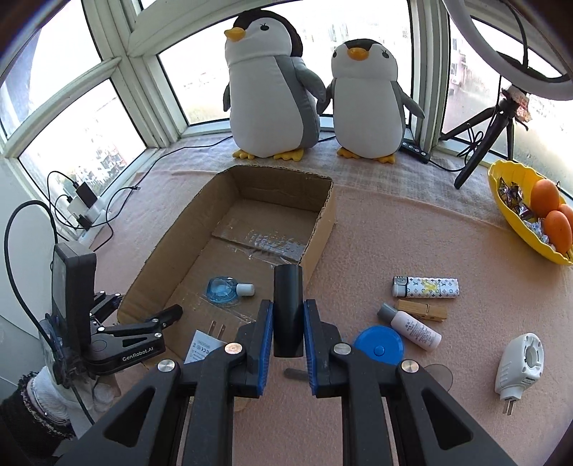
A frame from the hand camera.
[INFO] the small white bottle located at [412, 328] depth (from camera): 17.0 centimeters.
[INFO] extra camera distance the spot at [226, 203] compared to the patterned lighter located at [426, 287]: 11.9 centimeters.
[INFO] nearer the camera, the black cylinder located at [287, 308] or the spot at [367, 305]: The black cylinder located at [287, 308].
